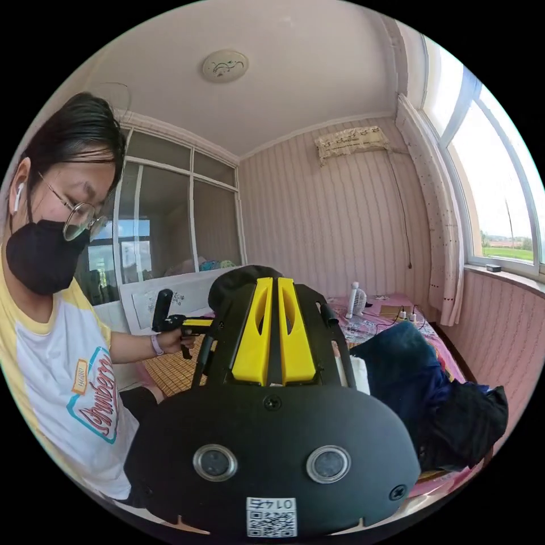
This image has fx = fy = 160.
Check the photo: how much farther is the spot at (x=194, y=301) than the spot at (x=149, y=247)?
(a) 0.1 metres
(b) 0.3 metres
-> (b) 0.3 metres
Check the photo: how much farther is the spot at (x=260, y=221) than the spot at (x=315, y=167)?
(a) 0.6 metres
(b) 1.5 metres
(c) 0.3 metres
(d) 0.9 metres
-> (a) 0.6 metres
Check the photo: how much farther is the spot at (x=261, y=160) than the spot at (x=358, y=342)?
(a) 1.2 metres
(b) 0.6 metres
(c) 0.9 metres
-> (a) 1.2 metres
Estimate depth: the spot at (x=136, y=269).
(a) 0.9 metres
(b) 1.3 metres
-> (b) 1.3 metres
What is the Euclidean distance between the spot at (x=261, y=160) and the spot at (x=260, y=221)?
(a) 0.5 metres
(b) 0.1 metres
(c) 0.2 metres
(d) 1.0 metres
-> (d) 1.0 metres
